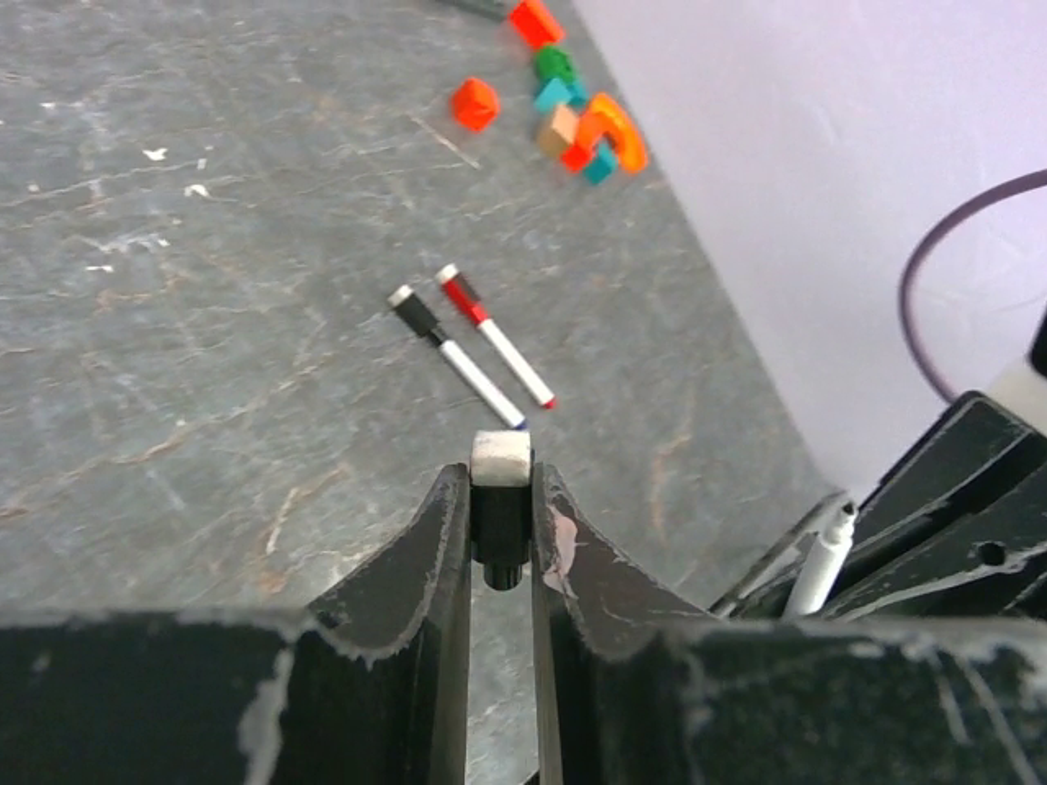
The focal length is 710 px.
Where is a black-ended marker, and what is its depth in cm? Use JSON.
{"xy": [406, 303], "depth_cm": 40.5}
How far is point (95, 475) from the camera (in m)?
0.26
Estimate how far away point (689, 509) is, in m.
0.54
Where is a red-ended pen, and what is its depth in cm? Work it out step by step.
Pixel: (458, 290)
Edges: (442, 269), (548, 408)
Size in pixels = √((548 − 442)² + (408 − 269)²) = 175 px
Actual size ≈ 11.2 cm
Distance = focal length × actual size / size in pixels = 710 × 11.2 / 175 = 45.4 cm
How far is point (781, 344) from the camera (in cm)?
78.4
